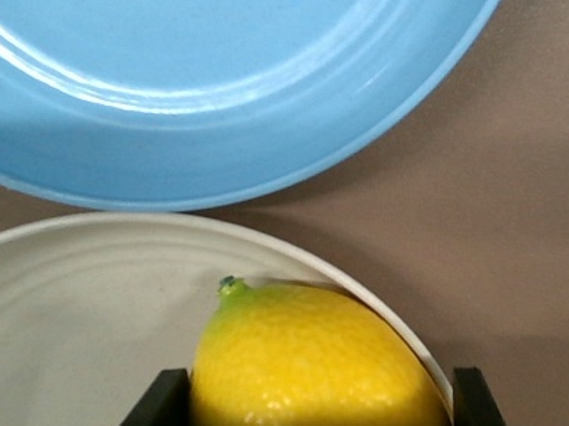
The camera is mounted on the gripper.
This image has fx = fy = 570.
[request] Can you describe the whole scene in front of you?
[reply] I see two plates close together on a plain brownish surface, one at the top and a paler one at the lower left. A lemon is at the bottom of my view over the paler plate, with the dark tips of my gripper on either side of it.
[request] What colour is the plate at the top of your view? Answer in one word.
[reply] Blue
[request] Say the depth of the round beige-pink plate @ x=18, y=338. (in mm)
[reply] ~183 millimeters
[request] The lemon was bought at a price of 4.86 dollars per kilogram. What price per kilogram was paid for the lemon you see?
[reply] The lemon was bought at 4.86 dollars per kilogram.
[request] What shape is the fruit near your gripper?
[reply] The fruit is a rounded oval with a small stem nub at one end.
